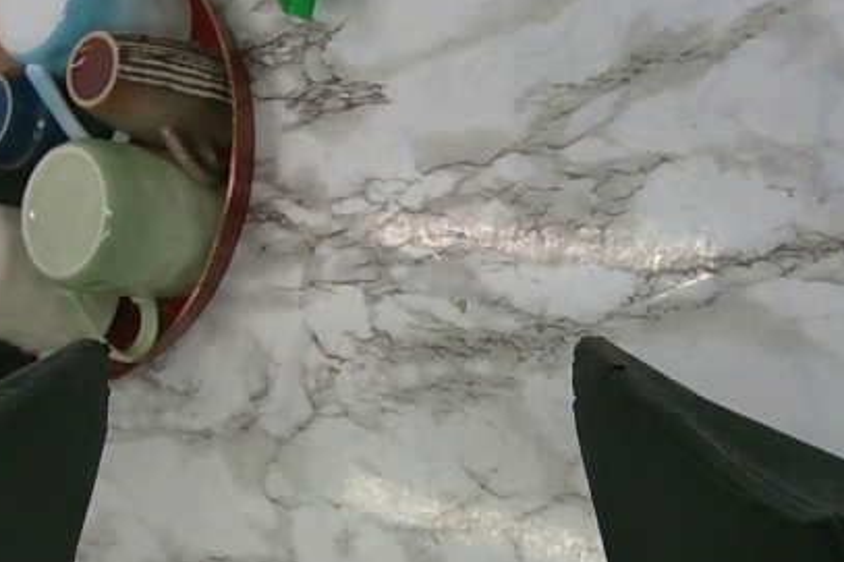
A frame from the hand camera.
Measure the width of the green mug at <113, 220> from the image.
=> about 10.7 centimeters
